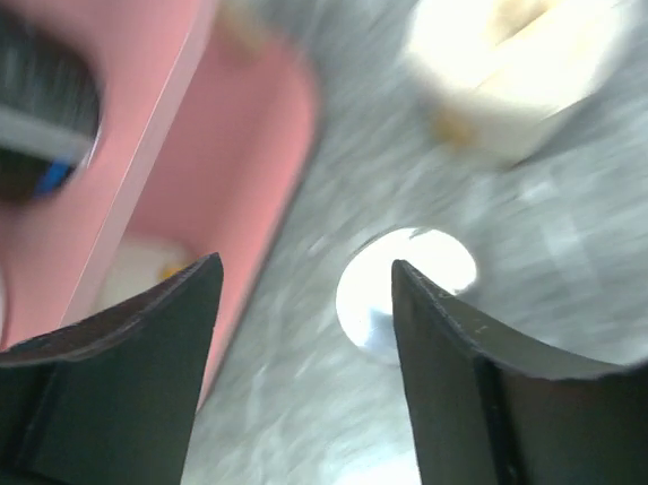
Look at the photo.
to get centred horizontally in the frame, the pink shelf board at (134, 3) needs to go right.
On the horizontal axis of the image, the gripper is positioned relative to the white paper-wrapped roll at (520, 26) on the left.
